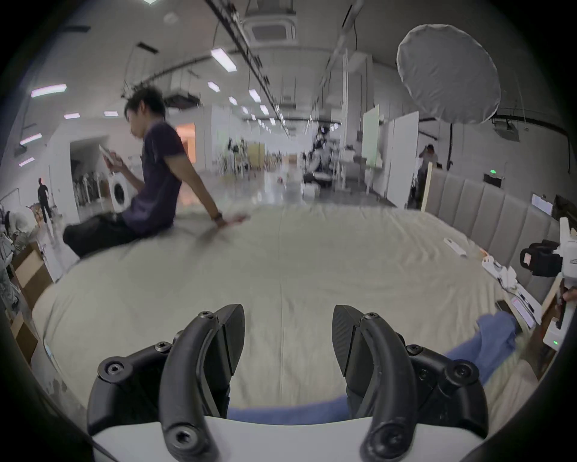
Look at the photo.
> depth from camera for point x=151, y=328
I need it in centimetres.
23 cm
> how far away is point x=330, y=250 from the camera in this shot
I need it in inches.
22 in
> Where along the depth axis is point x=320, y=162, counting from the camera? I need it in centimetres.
392 cm
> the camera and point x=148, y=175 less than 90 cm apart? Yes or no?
yes
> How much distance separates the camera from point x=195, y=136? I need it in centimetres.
556 cm
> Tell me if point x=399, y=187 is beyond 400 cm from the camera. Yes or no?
no
